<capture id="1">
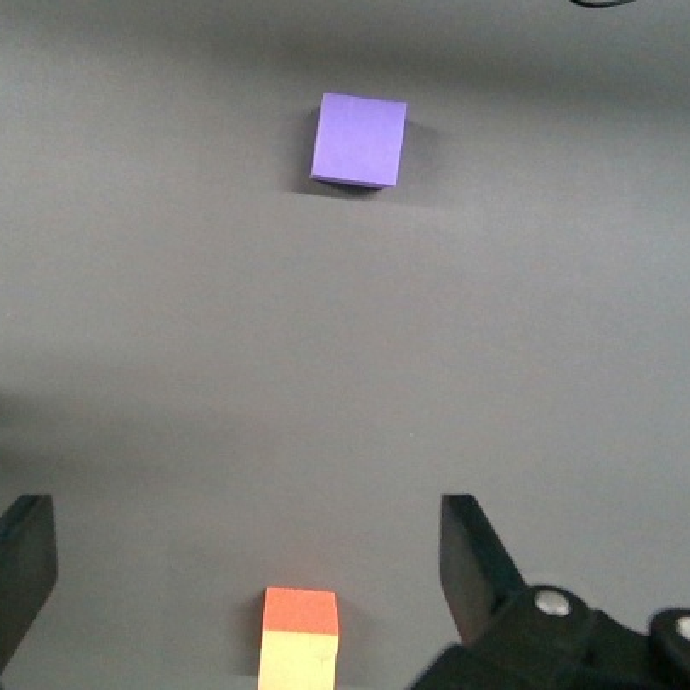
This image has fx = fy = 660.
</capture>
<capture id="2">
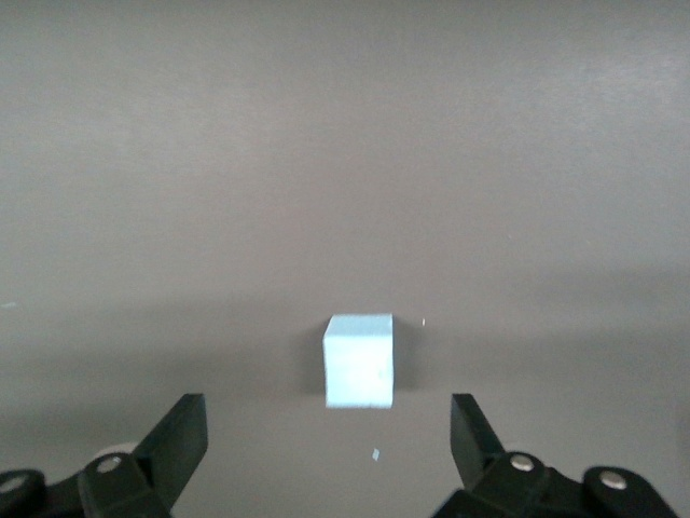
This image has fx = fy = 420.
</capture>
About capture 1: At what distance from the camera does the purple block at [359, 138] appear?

About 47.5cm

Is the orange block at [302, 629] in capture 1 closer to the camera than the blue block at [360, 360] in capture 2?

No

